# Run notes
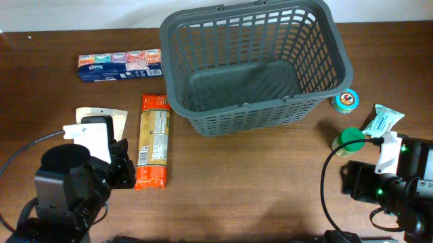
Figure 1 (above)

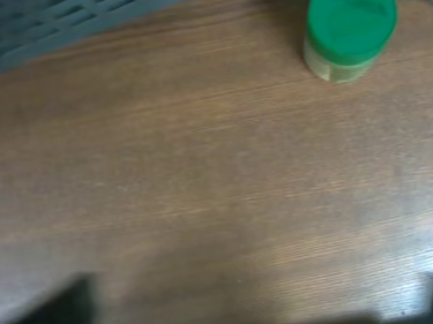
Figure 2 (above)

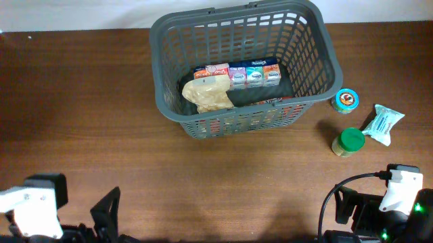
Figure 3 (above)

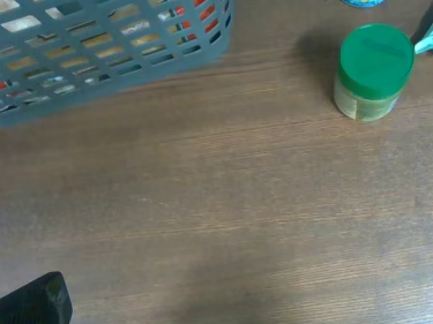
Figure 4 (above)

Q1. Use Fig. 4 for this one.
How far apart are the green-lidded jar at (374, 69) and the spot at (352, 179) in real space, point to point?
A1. They're about 0.118 m apart.

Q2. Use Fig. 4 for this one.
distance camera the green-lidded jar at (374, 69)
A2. Estimated at 0.317 m.

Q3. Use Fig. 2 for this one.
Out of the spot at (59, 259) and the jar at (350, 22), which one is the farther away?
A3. It would be the spot at (59, 259).

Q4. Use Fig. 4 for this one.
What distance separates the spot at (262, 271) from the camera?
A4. 0.377 m from the camera.

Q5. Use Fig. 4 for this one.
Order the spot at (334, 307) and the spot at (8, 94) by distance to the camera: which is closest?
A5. The spot at (334, 307) is the nearer one.

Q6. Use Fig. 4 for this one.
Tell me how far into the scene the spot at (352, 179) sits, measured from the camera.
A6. Close to 0.378 m.

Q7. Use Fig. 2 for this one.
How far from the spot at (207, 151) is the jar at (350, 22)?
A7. About 0.175 m apart.

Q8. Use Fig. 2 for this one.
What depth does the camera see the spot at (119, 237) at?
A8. Its depth is about 0.382 m.

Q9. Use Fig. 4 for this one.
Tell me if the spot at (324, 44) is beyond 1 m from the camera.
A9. no

